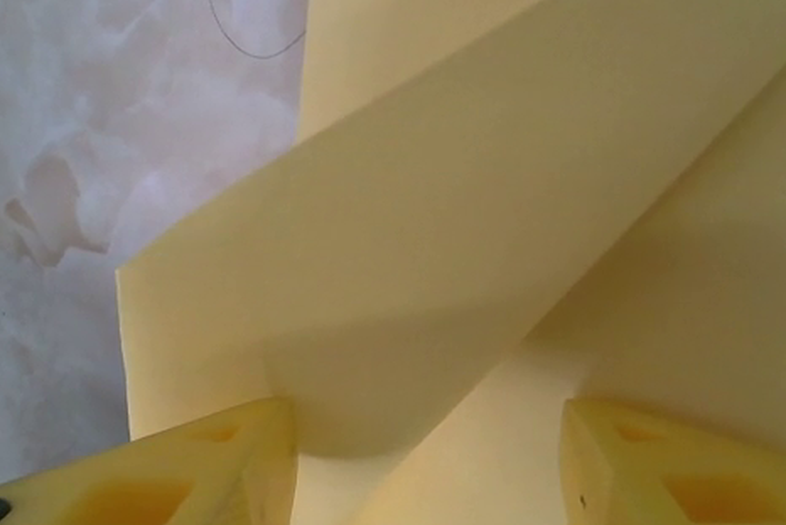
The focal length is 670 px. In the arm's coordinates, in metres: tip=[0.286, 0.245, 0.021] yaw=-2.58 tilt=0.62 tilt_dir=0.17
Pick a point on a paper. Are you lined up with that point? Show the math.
Paper: pixel (360, 281)
Going straight down, the gripper lands at: (437, 423)
Gap right in the picture ≈ -0.010 m
Gap up in the picture ≈ 0.022 m
Picture right, in the arm's axes = (cos(yaw), sin(yaw)) = (cos(-2.58), sin(-2.58)) = (-0.846, -0.533)
Picture up, in the arm's axes = (-sin(yaw), cos(yaw)) = (0.533, -0.846)
Move = gap right · picture right + gap up · picture up = -0.010 · (-0.846, -0.533) + 0.022 · (0.533, -0.846) = (0.020, -0.013) m
Goal = tip + move = (0.286, 0.245) + (0.020, -0.013) = (0.306, 0.232) m
Distance to move = √(0.020² + (-0.013)²) = 0.024 m
Lined up (within 0.02 m)? 0.024 ≥ 0.02, so no
